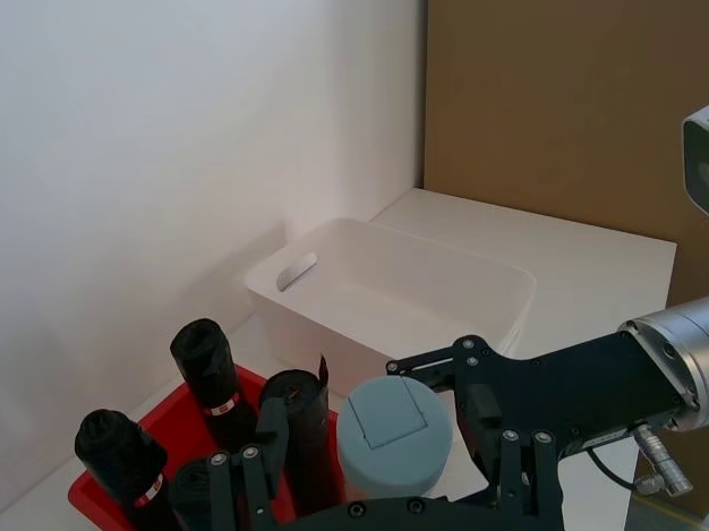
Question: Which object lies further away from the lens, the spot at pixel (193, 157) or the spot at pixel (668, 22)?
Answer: spot at pixel (668, 22)

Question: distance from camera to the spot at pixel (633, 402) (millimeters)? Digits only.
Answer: 206

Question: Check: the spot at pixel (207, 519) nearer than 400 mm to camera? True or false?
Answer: true

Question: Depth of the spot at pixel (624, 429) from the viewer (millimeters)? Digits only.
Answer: 202

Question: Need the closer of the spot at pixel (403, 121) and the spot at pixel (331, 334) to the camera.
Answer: spot at pixel (331, 334)

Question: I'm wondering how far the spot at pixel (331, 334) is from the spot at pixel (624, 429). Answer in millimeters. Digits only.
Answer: 288

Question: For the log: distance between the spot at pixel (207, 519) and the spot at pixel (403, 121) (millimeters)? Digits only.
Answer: 770

